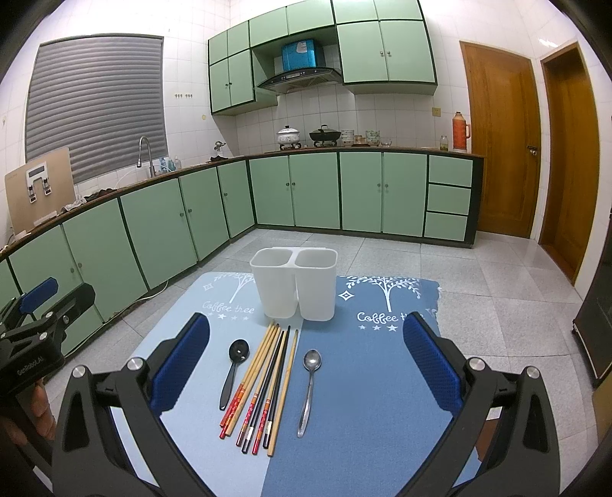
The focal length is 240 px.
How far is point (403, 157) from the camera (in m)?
1.62
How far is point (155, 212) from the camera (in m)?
1.35
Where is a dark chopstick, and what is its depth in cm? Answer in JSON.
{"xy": [277, 384], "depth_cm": 31.0}
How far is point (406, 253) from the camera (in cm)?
172.3
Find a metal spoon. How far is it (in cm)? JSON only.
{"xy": [313, 358], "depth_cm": 35.2}
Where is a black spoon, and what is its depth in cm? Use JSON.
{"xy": [239, 349], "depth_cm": 36.5}
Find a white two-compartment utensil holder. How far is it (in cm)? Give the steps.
Pixel: (290, 275)
Opposite edges: (255, 280), (335, 285)
Size in pixels = √((335 - 255)² + (285 - 280)²) = 80 px
Real size ≈ 14.4 cm
Distance = focal length · real size / size in pixels = 240 · 14.4 / 80 = 43.2 cm
